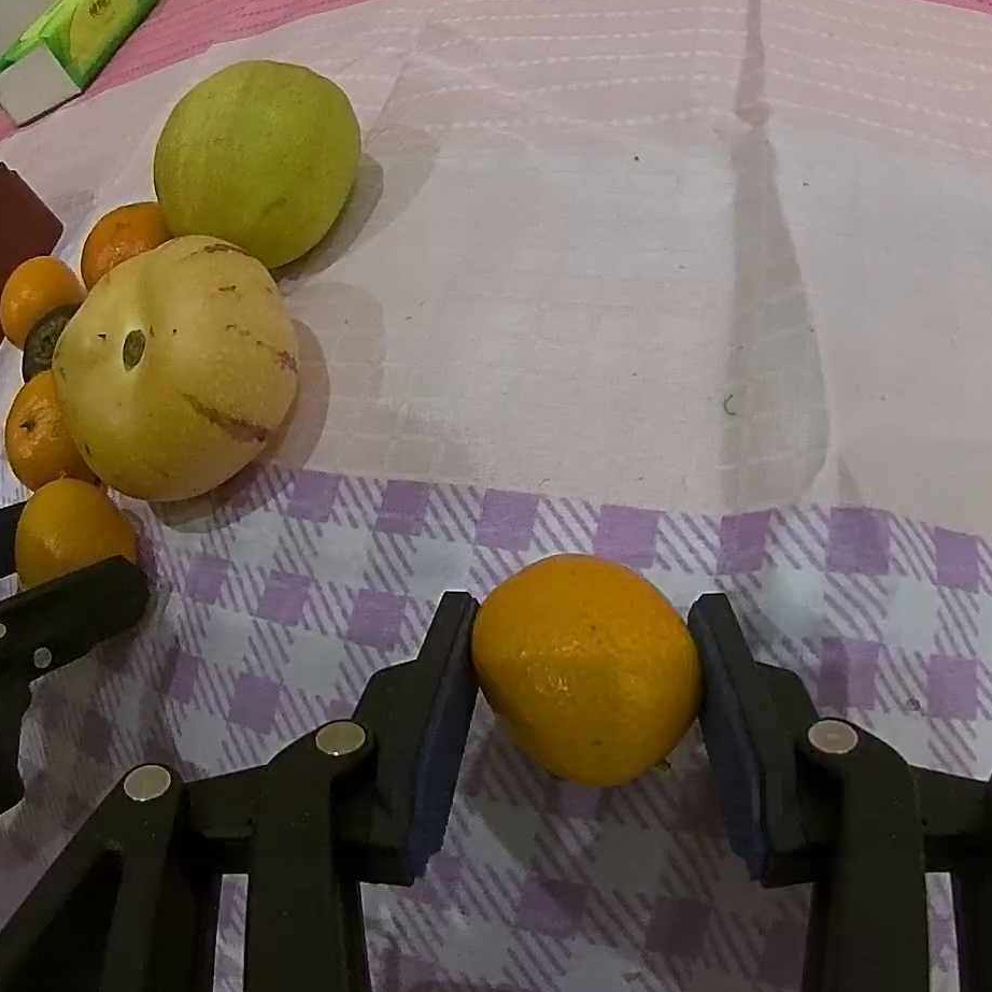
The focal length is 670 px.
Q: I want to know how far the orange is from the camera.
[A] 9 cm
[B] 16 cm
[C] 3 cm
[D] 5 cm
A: A
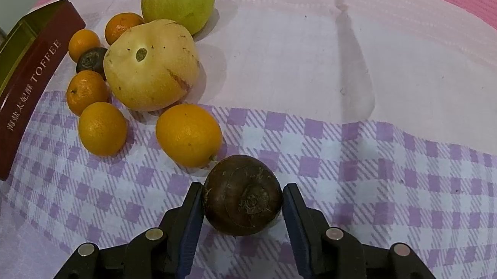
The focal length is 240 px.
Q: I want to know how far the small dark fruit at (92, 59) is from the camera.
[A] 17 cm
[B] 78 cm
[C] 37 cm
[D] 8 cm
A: A
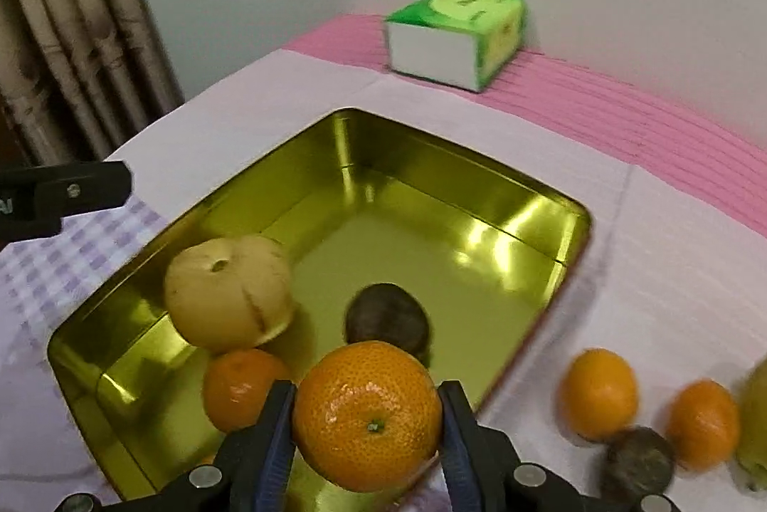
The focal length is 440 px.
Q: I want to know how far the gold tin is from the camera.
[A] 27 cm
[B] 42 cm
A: A
